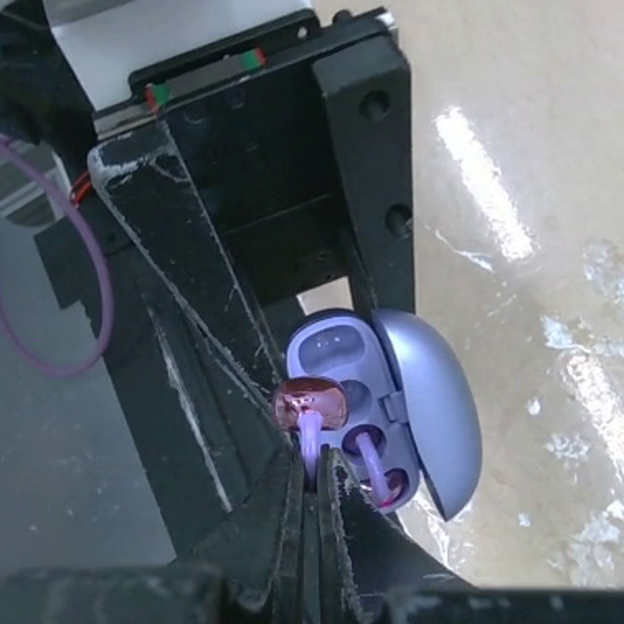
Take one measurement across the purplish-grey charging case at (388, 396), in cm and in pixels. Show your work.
Real size: about 6.4 cm
Edges: (345, 310), (449, 518)
Size in pixels = sqrt((449 - 345)^2 + (518 - 310)^2) = 233 px
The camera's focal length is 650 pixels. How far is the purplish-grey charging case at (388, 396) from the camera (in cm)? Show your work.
Depth = focal length * real size / size in pixels = 650 * 6.4 / 233 = 17.9 cm
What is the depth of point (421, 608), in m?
0.033
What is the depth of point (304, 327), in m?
0.179
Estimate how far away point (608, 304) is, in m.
0.399
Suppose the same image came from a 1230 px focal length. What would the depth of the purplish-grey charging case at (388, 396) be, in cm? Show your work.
Depth = focal length * real size / size in pixels = 1230 * 6.4 / 233 = 33.8 cm
